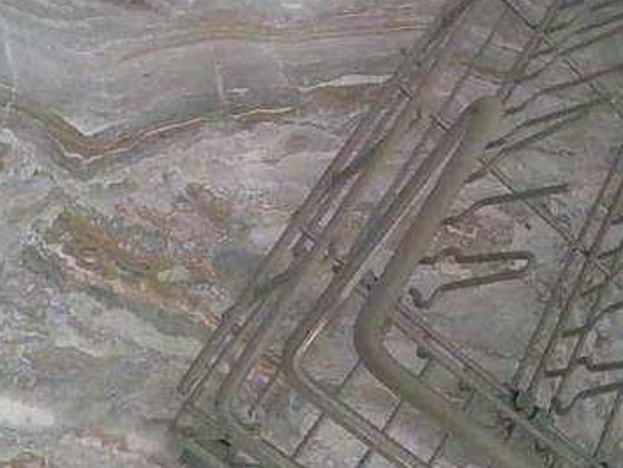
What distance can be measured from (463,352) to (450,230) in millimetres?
75

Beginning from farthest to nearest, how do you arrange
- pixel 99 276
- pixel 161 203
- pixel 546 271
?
pixel 546 271 > pixel 161 203 > pixel 99 276

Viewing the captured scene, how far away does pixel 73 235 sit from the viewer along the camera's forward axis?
0.343 metres

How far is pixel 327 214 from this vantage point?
1.298 feet

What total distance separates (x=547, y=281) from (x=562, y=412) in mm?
83

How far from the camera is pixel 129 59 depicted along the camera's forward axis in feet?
1.248

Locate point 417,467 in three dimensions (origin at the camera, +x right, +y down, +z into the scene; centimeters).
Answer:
(2.6, 5.6, 16.4)

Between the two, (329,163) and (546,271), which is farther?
(546,271)

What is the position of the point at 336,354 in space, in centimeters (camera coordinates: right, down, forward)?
(1.4, 6.7, 38.3)

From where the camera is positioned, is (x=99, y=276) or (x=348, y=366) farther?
(x=348, y=366)

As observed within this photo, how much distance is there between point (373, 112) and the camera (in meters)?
0.417

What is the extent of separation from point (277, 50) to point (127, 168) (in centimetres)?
11.9

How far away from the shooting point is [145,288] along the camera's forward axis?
34.8 centimetres

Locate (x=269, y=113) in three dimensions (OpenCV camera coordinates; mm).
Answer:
(-24, -68, 402)

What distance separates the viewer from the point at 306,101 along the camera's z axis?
414 mm

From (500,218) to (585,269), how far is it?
0.219 feet

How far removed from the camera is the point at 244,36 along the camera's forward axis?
16.18 inches

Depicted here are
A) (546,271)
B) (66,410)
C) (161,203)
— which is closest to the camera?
(66,410)

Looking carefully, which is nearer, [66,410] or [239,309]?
[66,410]

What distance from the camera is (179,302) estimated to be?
0.352m

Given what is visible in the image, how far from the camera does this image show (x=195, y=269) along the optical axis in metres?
0.360

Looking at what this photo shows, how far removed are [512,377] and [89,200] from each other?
261 millimetres

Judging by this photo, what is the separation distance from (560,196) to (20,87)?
1.107 feet
